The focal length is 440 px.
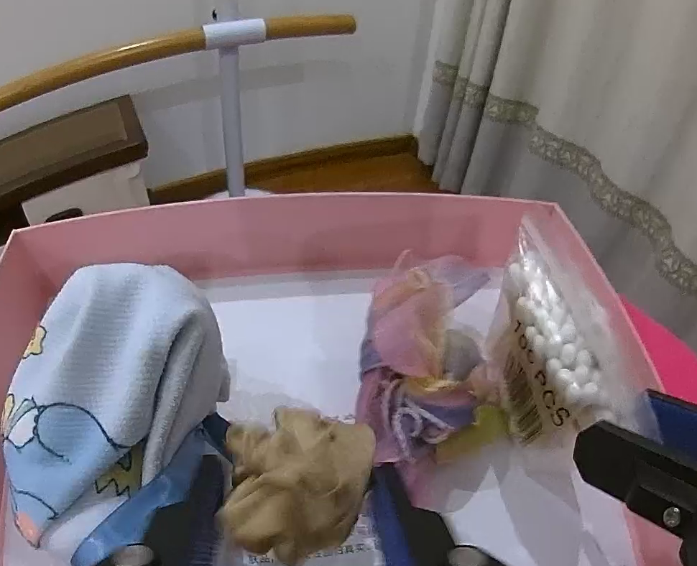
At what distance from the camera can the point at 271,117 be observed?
132.1cm

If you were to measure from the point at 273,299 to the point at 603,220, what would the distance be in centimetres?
103.5

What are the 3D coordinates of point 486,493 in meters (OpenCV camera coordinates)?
(0.064, 0.090, 0.176)

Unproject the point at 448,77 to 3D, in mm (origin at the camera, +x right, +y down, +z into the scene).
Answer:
(335, -674, 1333)

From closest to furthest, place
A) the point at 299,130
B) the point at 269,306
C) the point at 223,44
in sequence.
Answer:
the point at 269,306 < the point at 223,44 < the point at 299,130

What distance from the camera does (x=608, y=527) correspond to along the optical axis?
0.547 feet

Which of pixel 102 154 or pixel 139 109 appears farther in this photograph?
pixel 139 109

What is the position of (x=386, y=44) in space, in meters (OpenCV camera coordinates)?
(0.138, -0.770, 1.293)

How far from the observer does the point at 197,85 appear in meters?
1.10

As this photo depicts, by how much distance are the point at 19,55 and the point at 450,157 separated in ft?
4.19

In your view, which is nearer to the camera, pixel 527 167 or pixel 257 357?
pixel 257 357

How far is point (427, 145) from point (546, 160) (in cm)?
61.2

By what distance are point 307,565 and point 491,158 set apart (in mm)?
1252

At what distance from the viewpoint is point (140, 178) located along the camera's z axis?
2.890 feet

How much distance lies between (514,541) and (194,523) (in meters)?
0.14

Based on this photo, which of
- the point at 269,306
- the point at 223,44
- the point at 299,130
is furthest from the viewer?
the point at 299,130

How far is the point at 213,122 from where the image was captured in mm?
1217

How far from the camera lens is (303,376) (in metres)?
0.21

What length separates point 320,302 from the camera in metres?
0.24

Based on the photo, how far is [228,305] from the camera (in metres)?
0.23

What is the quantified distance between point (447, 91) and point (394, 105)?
204 millimetres

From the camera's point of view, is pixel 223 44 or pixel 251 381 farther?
pixel 223 44

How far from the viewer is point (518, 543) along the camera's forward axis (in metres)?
0.16
